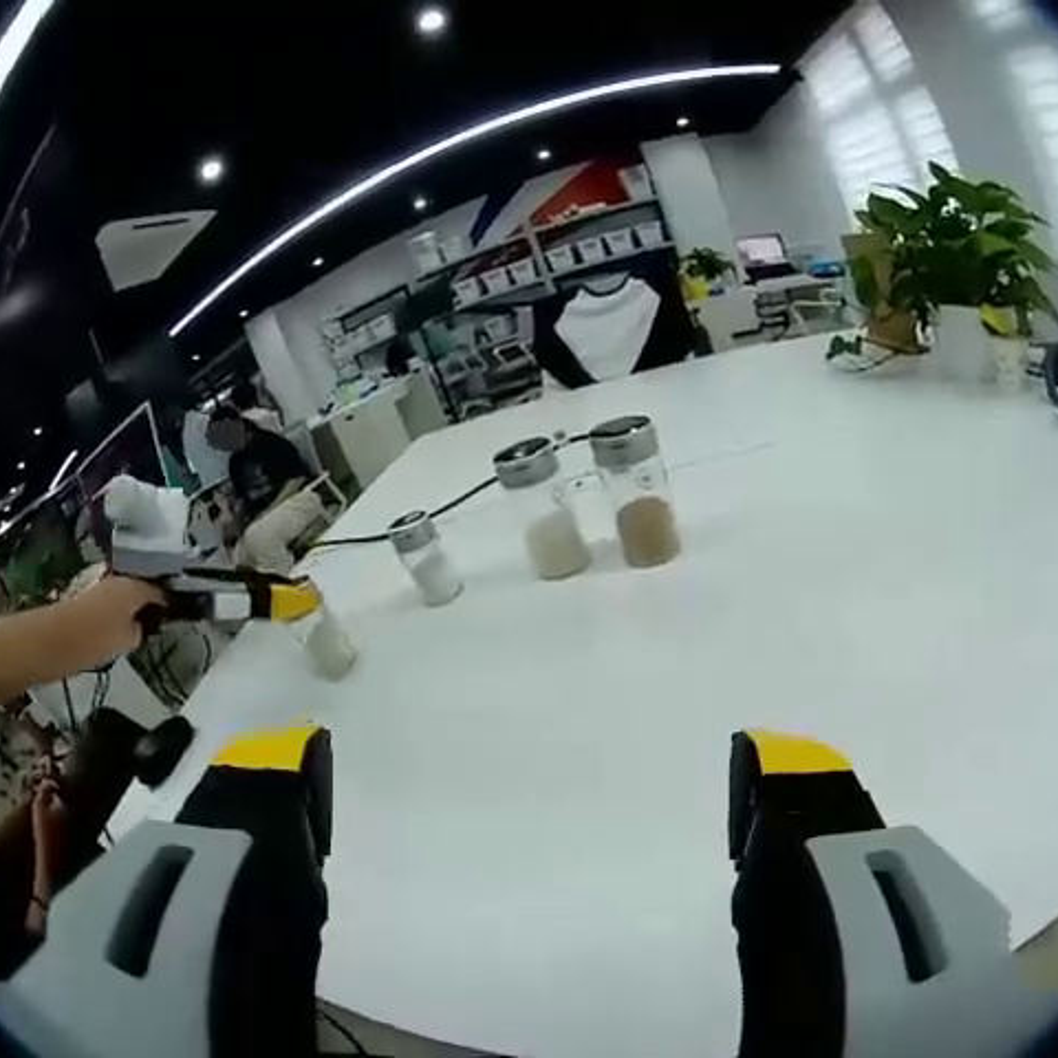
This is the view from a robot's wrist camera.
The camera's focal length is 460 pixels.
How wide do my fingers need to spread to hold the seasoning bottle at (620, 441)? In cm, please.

4.9 cm

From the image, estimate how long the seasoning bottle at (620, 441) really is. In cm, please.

13.0 cm.

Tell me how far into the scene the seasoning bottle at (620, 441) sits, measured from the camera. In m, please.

I'd estimate 0.357 m.

